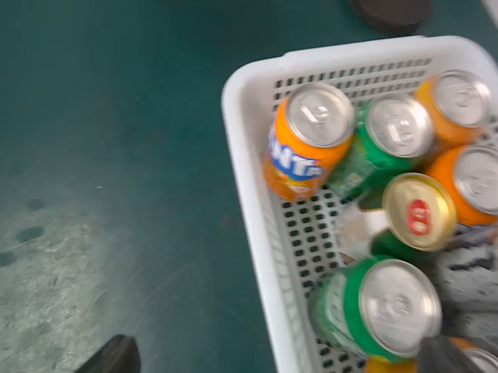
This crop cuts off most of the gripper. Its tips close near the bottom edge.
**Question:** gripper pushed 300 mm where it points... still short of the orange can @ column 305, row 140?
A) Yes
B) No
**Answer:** B)

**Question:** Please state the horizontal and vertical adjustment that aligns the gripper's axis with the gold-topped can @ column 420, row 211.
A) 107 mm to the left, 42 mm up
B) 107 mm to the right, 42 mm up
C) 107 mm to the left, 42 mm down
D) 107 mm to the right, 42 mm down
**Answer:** D)

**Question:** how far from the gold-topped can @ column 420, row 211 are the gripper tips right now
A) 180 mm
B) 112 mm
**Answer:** A)

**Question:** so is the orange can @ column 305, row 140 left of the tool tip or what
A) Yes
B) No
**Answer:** B)

